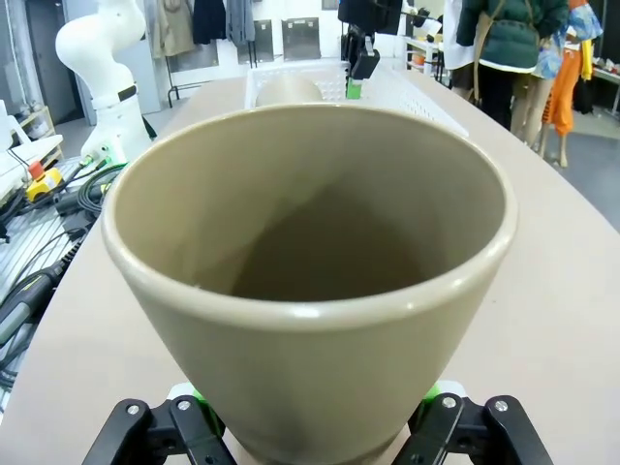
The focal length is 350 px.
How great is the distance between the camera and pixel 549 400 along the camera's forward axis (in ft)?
0.559

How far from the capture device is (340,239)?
12.8 centimetres

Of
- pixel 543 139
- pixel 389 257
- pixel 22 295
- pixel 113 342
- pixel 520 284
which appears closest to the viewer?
pixel 389 257

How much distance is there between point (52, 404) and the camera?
0.583 ft

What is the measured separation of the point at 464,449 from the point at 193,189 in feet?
0.368

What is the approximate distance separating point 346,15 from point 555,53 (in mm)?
1830

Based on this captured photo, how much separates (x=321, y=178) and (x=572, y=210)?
364mm

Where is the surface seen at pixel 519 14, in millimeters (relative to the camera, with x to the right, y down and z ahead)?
(1003, -1107, 1213)

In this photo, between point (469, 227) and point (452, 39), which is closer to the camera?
point (469, 227)

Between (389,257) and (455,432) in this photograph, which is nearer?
(455,432)

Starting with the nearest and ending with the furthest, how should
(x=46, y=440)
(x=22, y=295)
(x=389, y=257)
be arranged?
(x=389, y=257) → (x=46, y=440) → (x=22, y=295)

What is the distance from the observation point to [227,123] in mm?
101

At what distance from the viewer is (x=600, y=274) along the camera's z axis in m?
0.248

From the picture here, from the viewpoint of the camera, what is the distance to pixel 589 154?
239.6cm

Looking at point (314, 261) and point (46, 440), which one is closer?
point (314, 261)

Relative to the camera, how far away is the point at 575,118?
3.083 meters

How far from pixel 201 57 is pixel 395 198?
4.092m

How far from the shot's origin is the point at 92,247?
311 mm

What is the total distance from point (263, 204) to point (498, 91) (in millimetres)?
1865

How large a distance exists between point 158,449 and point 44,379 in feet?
0.623

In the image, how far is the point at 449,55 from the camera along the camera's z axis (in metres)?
1.807

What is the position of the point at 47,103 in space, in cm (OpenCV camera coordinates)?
(-349.3, -186.2, 343.7)

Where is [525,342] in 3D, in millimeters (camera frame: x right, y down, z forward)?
(149, 69, 207)
